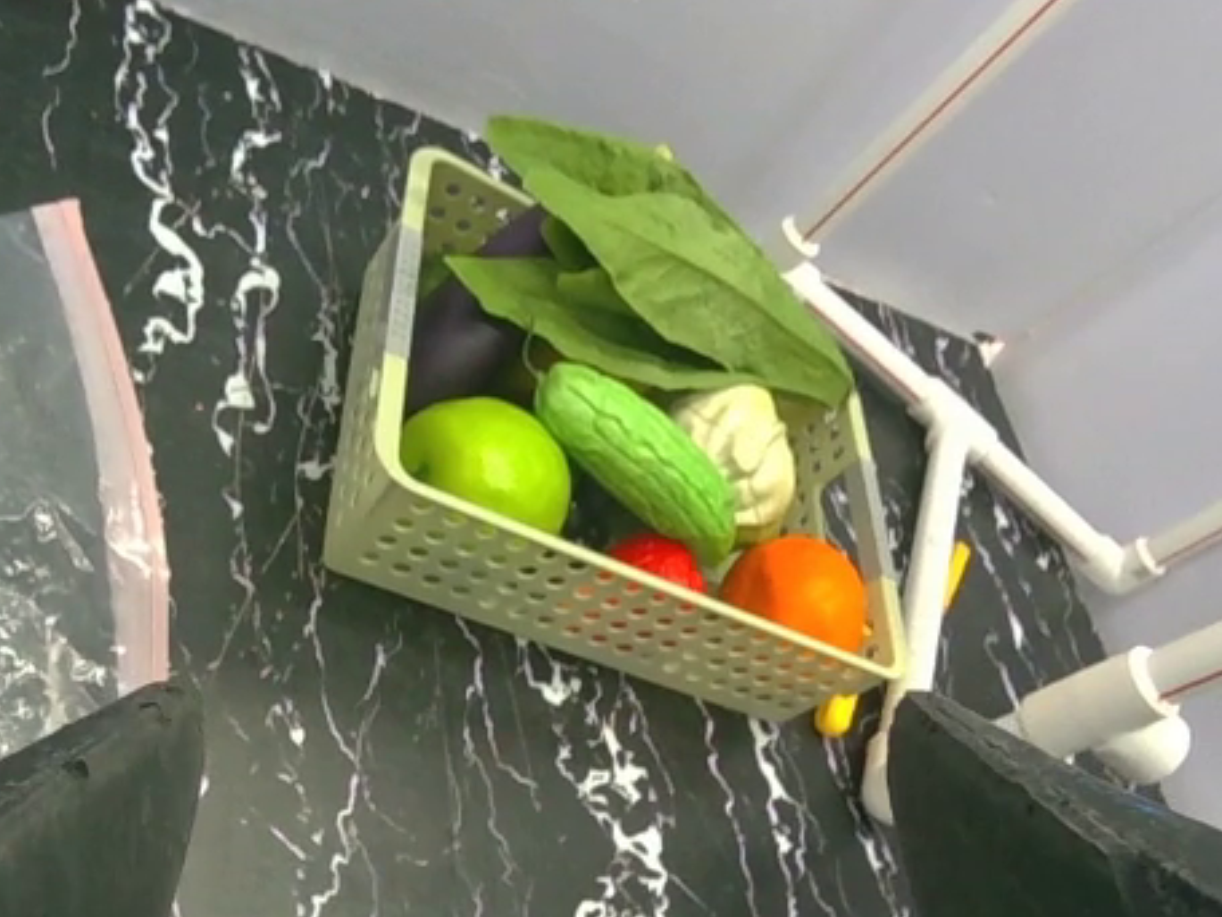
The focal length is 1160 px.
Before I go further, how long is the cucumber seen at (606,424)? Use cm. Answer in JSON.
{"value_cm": 11.6}
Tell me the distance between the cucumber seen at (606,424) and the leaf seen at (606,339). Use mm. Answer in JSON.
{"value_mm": 51}
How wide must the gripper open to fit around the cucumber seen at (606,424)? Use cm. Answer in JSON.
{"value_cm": 4.3}
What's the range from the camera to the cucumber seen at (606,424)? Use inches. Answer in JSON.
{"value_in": 20.3}
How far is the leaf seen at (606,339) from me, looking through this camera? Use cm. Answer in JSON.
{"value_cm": 54.3}
